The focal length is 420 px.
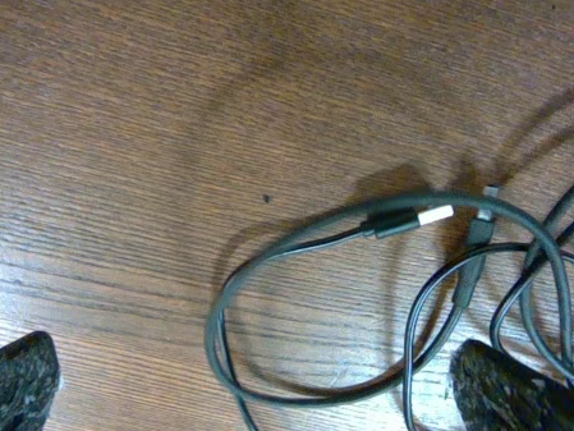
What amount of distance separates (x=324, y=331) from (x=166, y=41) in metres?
0.13

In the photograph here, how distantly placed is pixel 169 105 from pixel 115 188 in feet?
0.13

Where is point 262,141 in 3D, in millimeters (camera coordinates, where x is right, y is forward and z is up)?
(-9, 157, 28)

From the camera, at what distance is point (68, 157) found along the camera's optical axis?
0.15 m

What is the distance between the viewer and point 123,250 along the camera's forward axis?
0.16m

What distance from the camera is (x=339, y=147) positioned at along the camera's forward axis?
159 mm

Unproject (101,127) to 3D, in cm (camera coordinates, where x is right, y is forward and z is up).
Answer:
(-6.9, 15.1, 3.3)

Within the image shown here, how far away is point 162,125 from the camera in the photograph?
15.3cm

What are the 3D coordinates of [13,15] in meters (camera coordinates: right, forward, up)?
(-0.096, 0.139, 0.070)

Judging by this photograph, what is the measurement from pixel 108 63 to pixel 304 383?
15.3 cm

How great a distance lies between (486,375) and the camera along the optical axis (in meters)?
0.09

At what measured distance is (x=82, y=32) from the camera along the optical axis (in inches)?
5.61

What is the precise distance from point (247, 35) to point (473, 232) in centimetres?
11.5

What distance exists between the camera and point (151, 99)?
0.492 feet

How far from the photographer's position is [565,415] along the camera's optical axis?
6.7 centimetres

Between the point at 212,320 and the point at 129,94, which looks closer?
the point at 129,94

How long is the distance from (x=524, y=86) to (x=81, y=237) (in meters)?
0.18

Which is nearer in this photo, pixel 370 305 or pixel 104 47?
pixel 104 47

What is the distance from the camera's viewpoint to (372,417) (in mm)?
192

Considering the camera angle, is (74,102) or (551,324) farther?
(551,324)

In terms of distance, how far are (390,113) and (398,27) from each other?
3.0 cm
